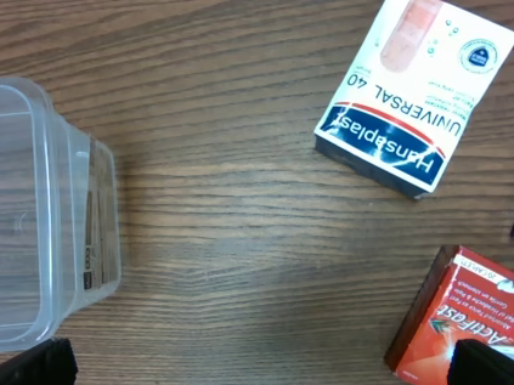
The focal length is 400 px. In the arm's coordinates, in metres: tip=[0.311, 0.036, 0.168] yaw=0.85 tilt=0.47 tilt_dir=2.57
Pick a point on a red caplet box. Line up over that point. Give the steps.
Red caplet box: pixel (480, 303)
Spot straight below the gripper: (276, 276)
Error right in the image ≈ 0.120 m
Error up in the image ≈ -0.009 m
Image right, in the arm's axes = (cos(yaw), sin(yaw)) = (cos(0.85), sin(0.85)) = (0.660, 0.751)
Image up, in the arm's axes = (-sin(yaw), cos(yaw)) = (-0.751, 0.660)
Move = error right × image right + error up × image up = 0.120 × (0.660, 0.751) + (-0.009) × (-0.751, 0.660) = (0.086, 0.084) m
Target = tip + move = (0.311, 0.036) + (0.086, 0.084) = (0.397, 0.120) m
Distance to move = √(0.086² + 0.084²) = 0.120 m
Already lined up (within 0.02 m)? 0.120 ≥ 0.02, so no
